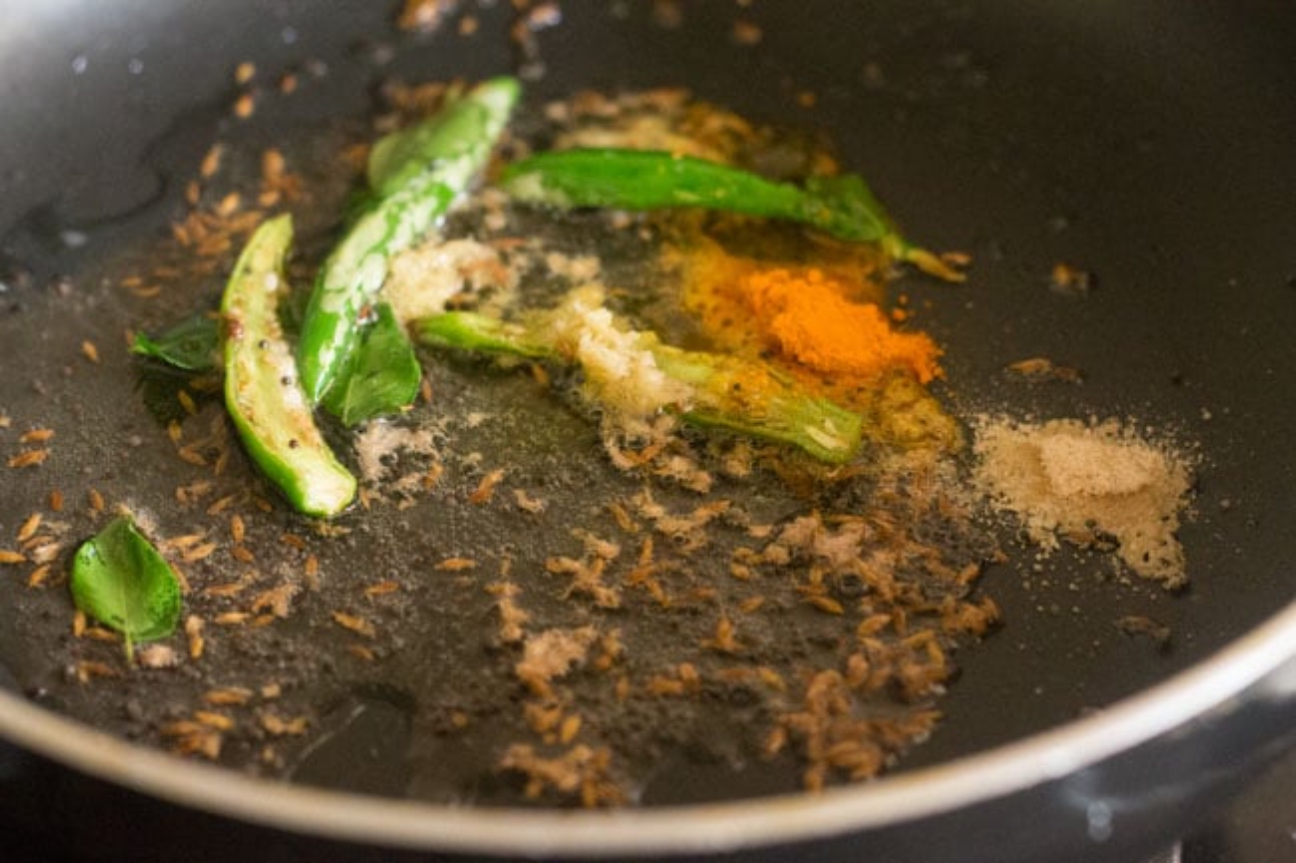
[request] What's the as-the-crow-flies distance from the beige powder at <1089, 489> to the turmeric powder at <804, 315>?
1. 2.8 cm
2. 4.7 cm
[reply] 2.
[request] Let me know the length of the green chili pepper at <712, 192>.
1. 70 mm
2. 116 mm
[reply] 1.
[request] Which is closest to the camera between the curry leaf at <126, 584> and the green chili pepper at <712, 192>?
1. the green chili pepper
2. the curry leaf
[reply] 2.
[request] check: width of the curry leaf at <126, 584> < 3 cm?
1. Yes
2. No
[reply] 1.
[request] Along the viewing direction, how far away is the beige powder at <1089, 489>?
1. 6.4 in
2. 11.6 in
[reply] 2.
